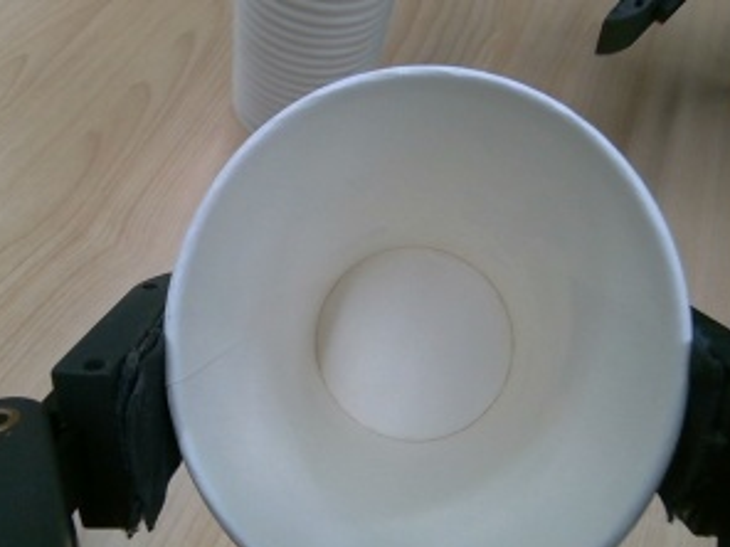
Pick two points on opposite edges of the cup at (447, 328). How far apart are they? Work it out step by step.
Physical size ~ 7.4 cm
Edges: (166, 328), (689, 328)
Size in pixels = 689 - 166 = 523 px
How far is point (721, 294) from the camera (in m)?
0.30
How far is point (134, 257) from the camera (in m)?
0.25
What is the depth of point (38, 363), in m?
0.22
